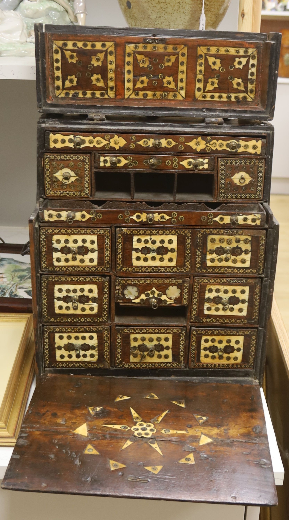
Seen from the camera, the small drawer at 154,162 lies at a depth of 142.5 centimeters.
